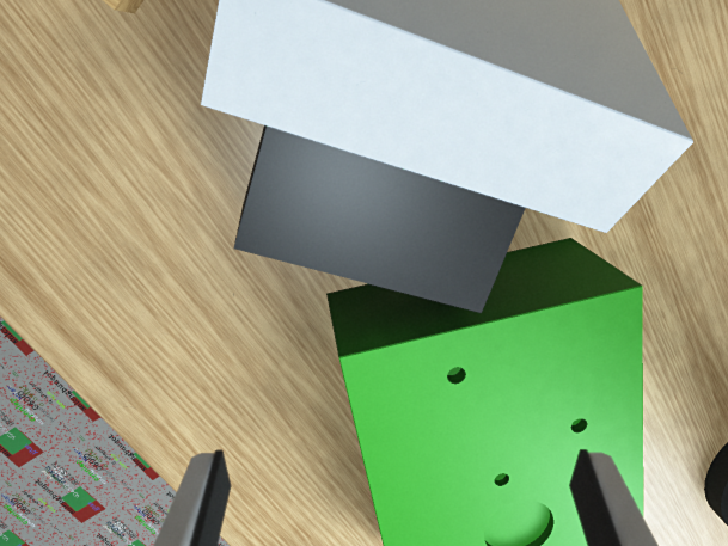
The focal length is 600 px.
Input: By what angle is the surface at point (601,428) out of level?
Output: 0°.
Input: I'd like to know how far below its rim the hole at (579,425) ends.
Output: 0.6 cm.
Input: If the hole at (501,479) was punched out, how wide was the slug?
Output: 0.8 cm.
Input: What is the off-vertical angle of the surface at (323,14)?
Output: 61°.
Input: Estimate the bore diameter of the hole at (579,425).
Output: 0.8 cm.
